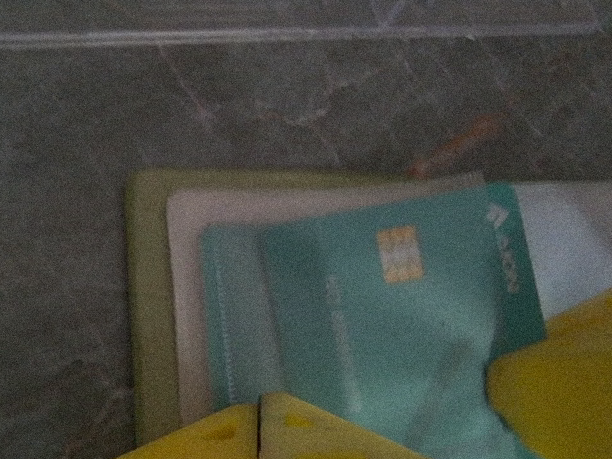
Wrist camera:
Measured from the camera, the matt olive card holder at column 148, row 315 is 9.5 centimetres away.
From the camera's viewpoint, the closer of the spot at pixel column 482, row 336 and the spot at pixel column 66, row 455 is the spot at pixel column 66, row 455.
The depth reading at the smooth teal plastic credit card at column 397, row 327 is 10.4 centimetres.
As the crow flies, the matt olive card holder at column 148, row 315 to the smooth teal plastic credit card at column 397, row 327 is 5.0 centimetres.
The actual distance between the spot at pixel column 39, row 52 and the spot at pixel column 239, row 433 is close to 8.4 centimetres.
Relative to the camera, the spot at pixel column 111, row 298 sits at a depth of 9.4 centimetres.
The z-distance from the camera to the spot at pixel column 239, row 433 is 7.5 centimetres.
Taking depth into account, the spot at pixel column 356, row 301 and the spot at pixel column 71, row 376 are 5.6 centimetres apart.
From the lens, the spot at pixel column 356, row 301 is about 10.3 centimetres away.
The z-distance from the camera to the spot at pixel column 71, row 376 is 8.8 centimetres.
